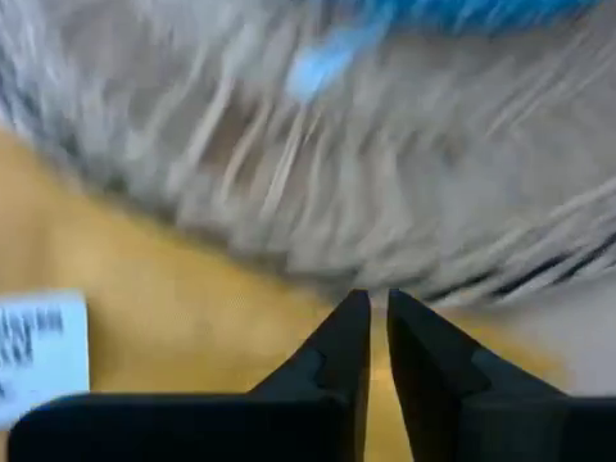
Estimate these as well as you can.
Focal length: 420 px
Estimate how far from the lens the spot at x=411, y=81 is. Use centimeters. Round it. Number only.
16

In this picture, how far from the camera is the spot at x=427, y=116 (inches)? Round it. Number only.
6

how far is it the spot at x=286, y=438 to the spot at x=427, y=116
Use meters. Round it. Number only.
0.14

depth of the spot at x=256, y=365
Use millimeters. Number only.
132

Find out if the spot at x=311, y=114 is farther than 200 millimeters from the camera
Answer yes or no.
no

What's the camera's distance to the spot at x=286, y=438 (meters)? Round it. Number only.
0.04

